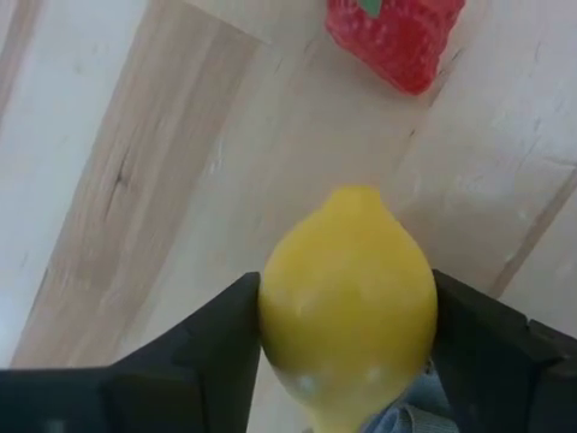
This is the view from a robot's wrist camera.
For the red strawberry, what's the left/right correction for the gripper (m)?
Just about 0.011 m to the right.

How far are the pincers' tips from the yellow toy lemon (m)?
The gap is 0.030 m.

